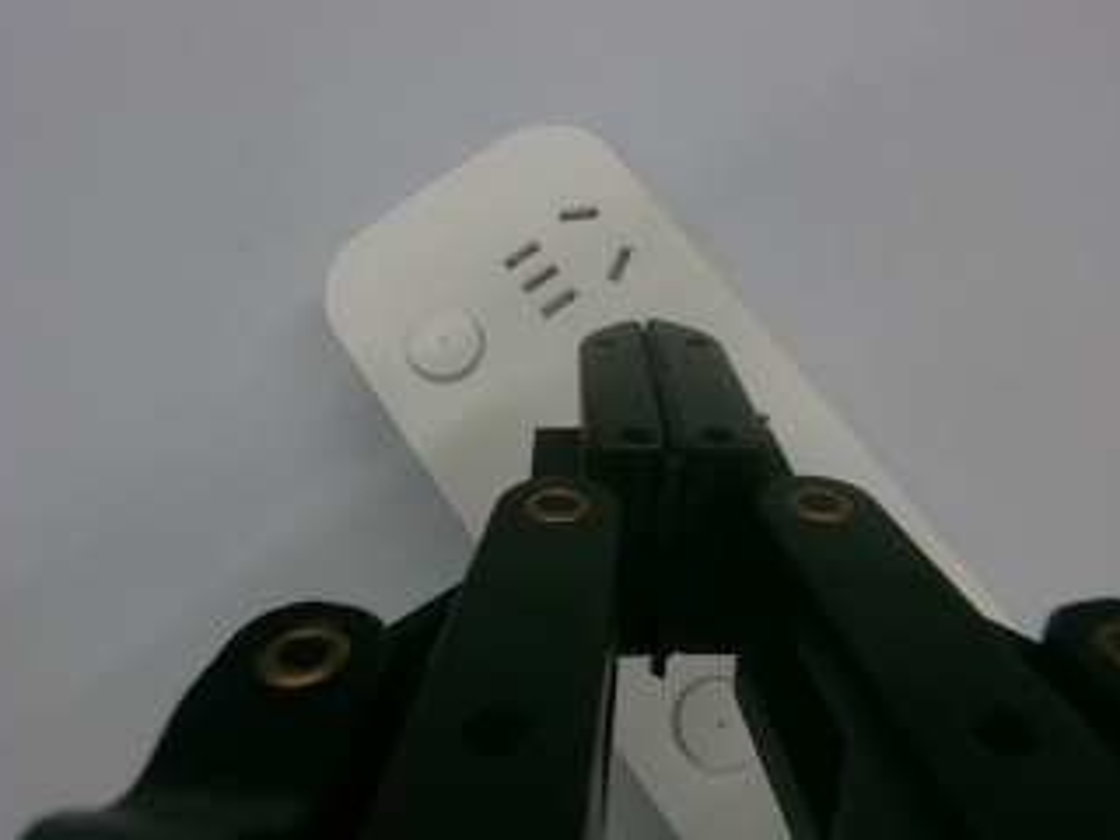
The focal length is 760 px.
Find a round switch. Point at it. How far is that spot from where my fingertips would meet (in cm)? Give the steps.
Where the fingertips would meet: pixel (621, 387), depth ≈ 10.8 cm
Round switch: pixel (446, 341), depth ≈ 14.5 cm
Forward = object depth − fingertip depth = 14.5 − 10.8 = 3.7 cm
Right of the fingertips ≈ -3.2 cm
Down from the fingertips ≈ -1.0 cm
Straight-line distance = √(forward² + right² + down²) = √(3.7² + (-3.2)² + (-1.0)²) = 5.0 cm
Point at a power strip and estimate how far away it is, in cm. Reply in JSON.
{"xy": [533, 253], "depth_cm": 15.1}
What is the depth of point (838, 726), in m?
0.060
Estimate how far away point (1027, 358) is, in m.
0.173
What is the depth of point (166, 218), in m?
0.194
